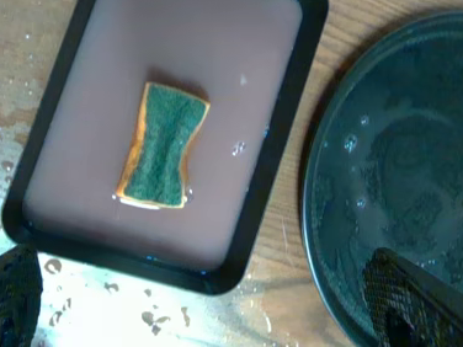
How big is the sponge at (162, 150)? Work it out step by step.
True span ≈ 9.6 cm
Endpoints: (149, 204), (178, 89)
Span in pixels = √((178 - 149)² + (204 - 89)²) = 119 px
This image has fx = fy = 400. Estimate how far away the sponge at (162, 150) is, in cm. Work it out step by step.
Depth = focal length × true span / span in pixels = 400 × 9.6 / 119 = 32.3 cm
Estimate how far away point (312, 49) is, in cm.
34.9
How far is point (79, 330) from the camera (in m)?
0.324
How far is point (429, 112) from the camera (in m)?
0.391
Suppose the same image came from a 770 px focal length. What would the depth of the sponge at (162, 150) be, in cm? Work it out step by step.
Depth = focal length × true span / span in pixels = 770 × 9.6 / 119 = 62.1 cm
